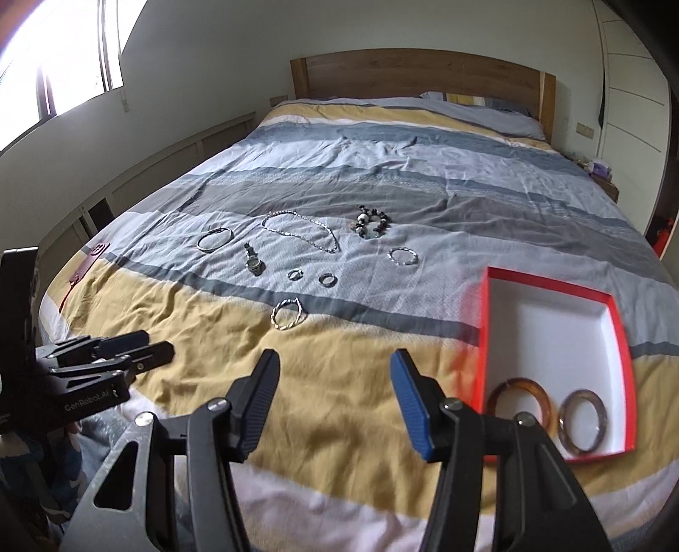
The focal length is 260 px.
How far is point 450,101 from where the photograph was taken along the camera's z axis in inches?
46.64

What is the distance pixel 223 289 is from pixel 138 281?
7.89 inches

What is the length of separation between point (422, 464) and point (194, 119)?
198.0 cm

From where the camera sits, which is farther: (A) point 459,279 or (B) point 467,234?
(B) point 467,234

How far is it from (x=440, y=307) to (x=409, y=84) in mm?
1699

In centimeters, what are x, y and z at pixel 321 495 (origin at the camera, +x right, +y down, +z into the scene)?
(-1.1, 16.1, 15.3)

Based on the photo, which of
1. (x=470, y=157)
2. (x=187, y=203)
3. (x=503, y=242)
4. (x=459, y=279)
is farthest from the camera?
(x=470, y=157)

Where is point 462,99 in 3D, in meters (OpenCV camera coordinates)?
(0.781, -1.151, 1.163)

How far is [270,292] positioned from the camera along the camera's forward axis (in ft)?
1.06

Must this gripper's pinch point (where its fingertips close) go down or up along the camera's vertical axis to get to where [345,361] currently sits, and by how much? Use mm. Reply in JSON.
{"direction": "down", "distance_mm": 35}

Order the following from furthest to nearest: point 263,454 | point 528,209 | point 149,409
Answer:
point 528,209
point 149,409
point 263,454

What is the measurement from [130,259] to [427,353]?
566mm

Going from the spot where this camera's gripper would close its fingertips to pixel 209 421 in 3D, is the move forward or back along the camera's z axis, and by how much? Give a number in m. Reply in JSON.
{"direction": "back", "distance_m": 0.059}

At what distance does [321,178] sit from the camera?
57.1 centimetres

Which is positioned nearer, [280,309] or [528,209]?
[280,309]

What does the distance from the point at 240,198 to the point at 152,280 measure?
0.27 meters

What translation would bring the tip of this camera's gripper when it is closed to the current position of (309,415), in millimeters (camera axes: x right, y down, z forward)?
(-23, 70, 66)

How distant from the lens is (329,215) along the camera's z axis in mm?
440

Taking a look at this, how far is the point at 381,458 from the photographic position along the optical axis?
170 millimetres

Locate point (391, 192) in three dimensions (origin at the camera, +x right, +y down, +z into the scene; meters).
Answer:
(0.111, -0.185, 0.489)

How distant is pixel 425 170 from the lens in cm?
58.4

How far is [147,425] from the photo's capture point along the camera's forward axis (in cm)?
6.1

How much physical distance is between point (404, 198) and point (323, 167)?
266mm

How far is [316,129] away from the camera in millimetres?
1084

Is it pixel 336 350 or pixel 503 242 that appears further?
pixel 503 242

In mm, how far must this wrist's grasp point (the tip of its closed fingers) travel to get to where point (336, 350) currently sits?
122

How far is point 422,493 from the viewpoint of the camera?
0.15 metres
